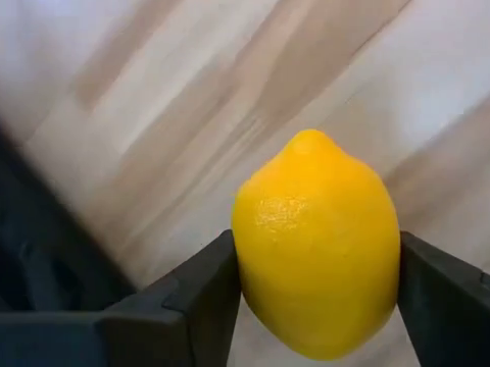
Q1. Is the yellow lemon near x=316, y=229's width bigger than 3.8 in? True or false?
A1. false

